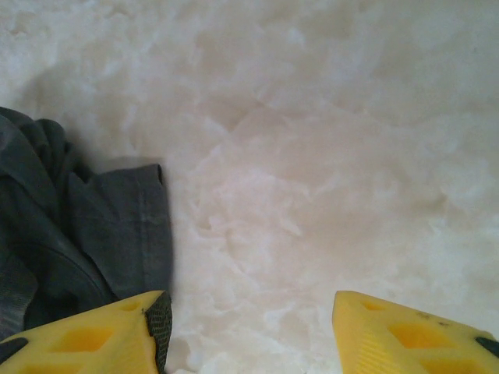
**How far apart sideways are the gripper tips and the grey shirt at (118, 226), and in what direction? I need it in inches. No need to be exact. Digits only. Positive means right.**
-4

**Going 8.7 inches along the direction the fingers point: short of the grey shirt at (118, 226) still?**
No.

